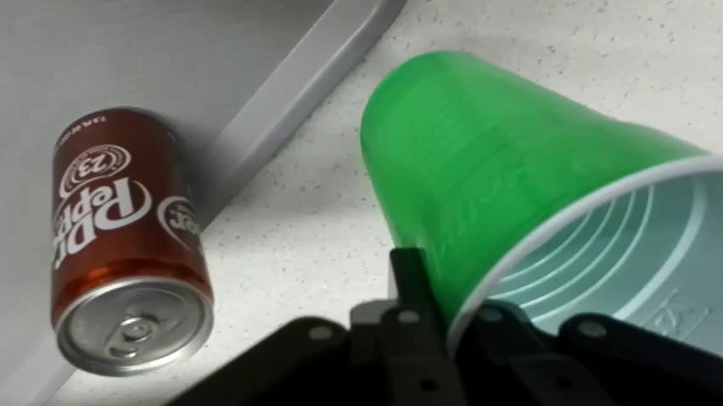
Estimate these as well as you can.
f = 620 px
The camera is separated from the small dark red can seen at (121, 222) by 8.3 in.
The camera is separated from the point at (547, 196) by 5.1 in.
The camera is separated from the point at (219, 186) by 11.7 in.
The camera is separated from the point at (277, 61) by 11.0 in.
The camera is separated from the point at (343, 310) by 16.6 in.
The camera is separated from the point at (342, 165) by 13.3 in.
